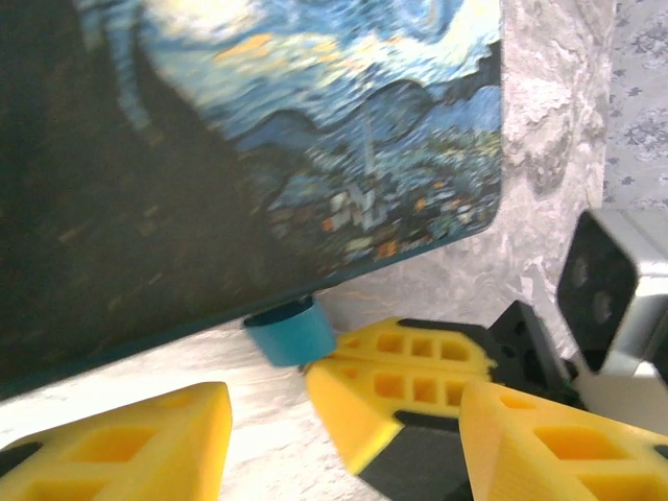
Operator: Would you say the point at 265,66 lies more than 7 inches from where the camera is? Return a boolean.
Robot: false
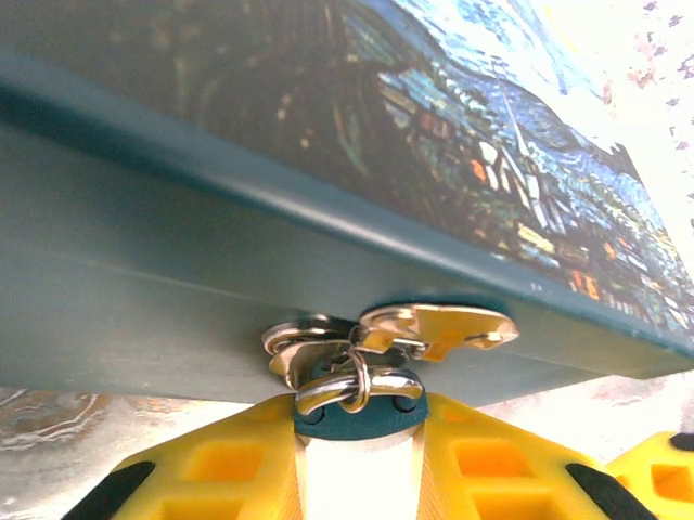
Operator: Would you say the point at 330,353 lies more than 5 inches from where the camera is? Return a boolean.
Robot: false
